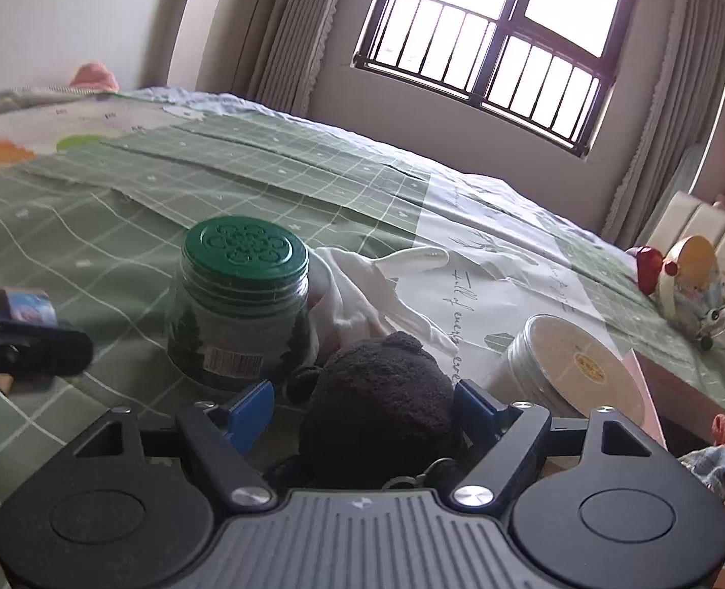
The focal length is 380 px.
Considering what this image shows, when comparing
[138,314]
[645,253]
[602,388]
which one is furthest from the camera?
[645,253]

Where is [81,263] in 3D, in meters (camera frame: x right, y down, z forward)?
(-0.211, -0.023, 0.226)

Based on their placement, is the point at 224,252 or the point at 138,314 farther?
the point at 138,314

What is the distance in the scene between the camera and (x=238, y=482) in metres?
0.060

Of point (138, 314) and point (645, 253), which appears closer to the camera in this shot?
point (138, 314)

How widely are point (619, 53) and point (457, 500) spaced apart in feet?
8.063

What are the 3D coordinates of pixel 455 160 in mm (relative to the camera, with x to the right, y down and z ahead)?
(509, -735, 1938)

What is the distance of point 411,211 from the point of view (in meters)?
0.584

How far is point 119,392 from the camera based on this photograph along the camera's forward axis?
0.169m

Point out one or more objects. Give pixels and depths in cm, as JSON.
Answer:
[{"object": "white-lidded jar", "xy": [571, 364], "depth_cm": 14.1}, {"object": "green-lidded jar", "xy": [241, 303], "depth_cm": 16.7}]

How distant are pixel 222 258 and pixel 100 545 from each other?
0.475ft

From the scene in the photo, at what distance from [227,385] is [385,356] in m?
0.092

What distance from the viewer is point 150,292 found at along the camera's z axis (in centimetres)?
22.8

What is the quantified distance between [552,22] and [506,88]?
1.740 feet

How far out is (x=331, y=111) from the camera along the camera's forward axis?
1.932 meters

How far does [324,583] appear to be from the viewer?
3.8 cm

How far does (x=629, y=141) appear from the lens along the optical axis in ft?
5.213

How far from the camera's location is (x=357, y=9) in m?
1.639
